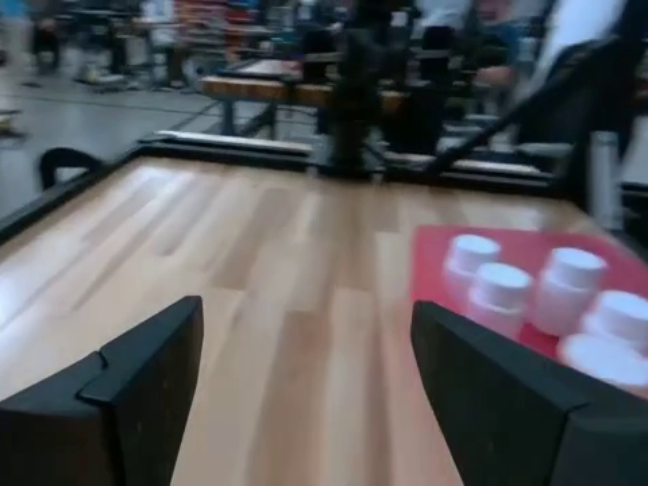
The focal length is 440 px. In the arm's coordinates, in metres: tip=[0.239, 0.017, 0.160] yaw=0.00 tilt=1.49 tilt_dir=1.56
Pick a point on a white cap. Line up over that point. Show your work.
White cap: pixel (605, 359)
Where the gripper would land: below the picture
Gap right in the picture ≈ 0.193 m
Gap up in the picture ≈ 0.117 m
Picture right, in the arm's axes = (cos(yaw), sin(yaw)) = (cos(0.00), sin(0.00)) = (1.000, 0.000)
Picture up, in the arm's axes = (-sin(yaw), cos(yaw)) = (0.000, 1.000)
Move = gap right * picture right + gap up * picture up = 0.193 * (1.000, 0.000) + 0.117 * (0.000, 1.000) = (0.193, 0.117) m
New position = tip + move = (0.239, 0.017) + (0.193, 0.117) = (0.432, 0.134) m
Distance to move = sqrt(0.193^2 + 0.117^2) = 0.226 m
Already lined up (within 0.02 m)? 0.226 >= 0.02, so no
